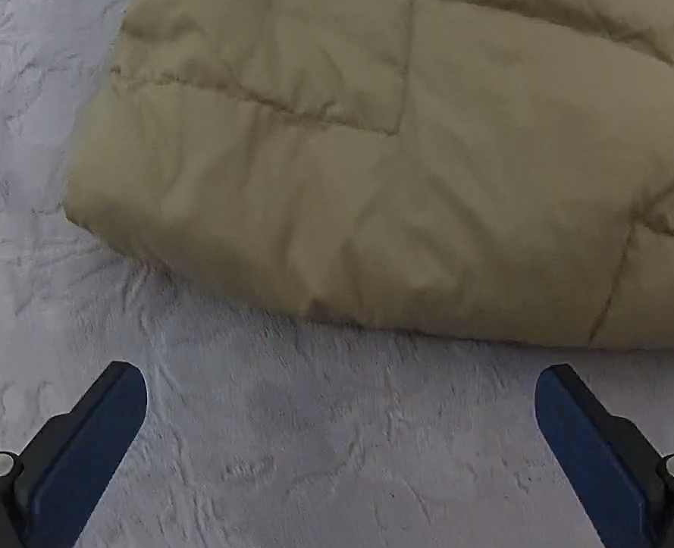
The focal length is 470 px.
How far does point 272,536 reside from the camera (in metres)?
0.15

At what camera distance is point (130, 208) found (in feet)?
0.47

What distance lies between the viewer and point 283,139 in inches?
5.95

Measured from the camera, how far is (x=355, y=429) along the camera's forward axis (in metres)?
0.16

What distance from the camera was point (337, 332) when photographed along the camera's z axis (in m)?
0.17

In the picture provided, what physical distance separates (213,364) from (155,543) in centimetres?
7.3

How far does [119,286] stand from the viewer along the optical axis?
0.522ft

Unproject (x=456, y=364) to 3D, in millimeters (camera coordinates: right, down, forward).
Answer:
(44, 34, 167)

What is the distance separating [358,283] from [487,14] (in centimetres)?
11.3

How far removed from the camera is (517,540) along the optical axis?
155 millimetres

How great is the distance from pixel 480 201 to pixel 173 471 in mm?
139

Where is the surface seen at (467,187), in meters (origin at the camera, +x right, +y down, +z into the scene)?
(0.042, -0.027, 0.145)

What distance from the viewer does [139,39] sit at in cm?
15.0

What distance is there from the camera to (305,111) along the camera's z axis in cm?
15.0

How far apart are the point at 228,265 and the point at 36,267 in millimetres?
85

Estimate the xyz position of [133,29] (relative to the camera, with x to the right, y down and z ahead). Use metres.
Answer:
(-0.080, -0.093, 0.151)

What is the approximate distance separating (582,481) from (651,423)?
12.9 cm

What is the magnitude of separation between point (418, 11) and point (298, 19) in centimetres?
4.5
